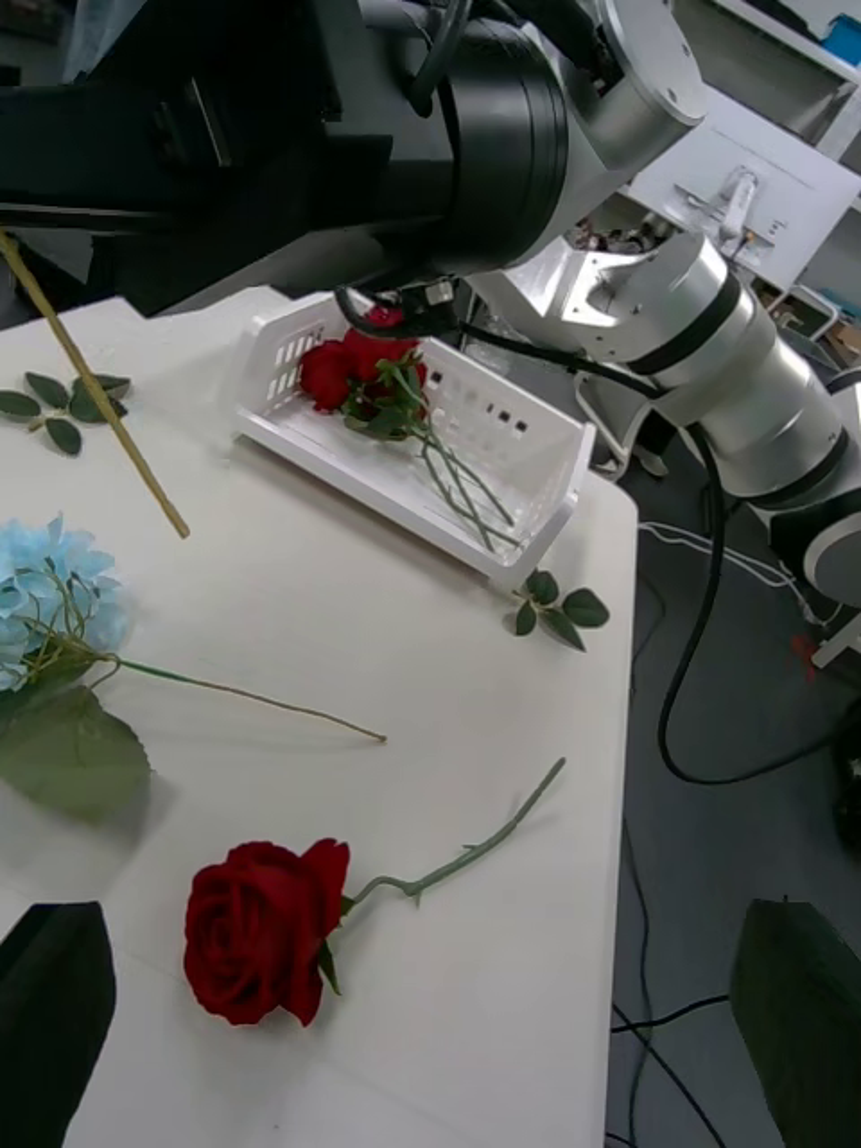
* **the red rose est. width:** 7 cm
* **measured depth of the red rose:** 33 cm
